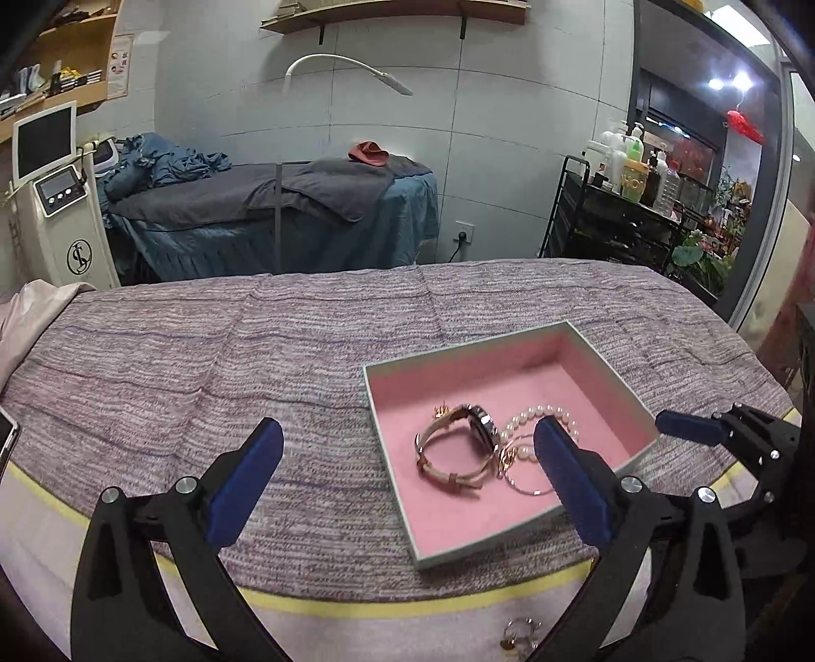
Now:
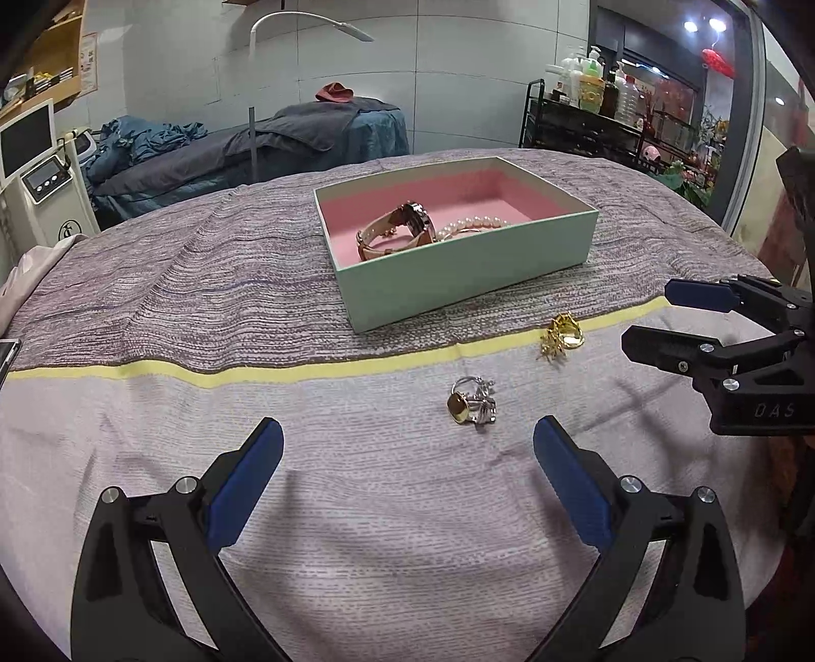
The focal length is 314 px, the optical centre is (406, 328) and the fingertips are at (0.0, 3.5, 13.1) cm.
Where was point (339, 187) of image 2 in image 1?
[392, 364]
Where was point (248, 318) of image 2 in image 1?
[299, 539]
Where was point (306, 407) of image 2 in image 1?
[374, 645]
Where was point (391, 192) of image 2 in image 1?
[449, 368]
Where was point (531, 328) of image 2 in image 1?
[578, 562]
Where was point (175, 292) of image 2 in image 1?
[200, 465]
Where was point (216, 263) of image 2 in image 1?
[244, 431]
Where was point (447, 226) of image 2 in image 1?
[509, 423]
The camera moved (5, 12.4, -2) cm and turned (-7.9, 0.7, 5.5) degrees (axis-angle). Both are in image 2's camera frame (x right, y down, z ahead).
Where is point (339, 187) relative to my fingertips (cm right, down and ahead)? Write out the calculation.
Match in image 1: (392, 364)
Lens distortion: too large to triangulate
Estimated depth: about 26.1 cm
Right of the camera: about -6.1 cm
Down from the camera: about -12.9 cm
Offset = (right, down, depth) - fingertips = (-6.1, -12.9, 26.1) - (0.0, 3.5, 13.1) = (-6.1, -16.4, 13.0) cm
Between the fingers? no
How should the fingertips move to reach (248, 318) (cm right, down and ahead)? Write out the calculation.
Match in image 1: (299, 539)
Lens distortion: too large to triangulate
Estimated depth: about 19.6 cm
Right of the camera: about -10.9 cm
Down from the camera: about -0.7 cm
Offset = (right, down, depth) - fingertips = (-10.9, -0.7, 19.6) - (0.0, 3.5, 13.1) = (-10.9, -4.2, 6.5) cm
Between the fingers? no
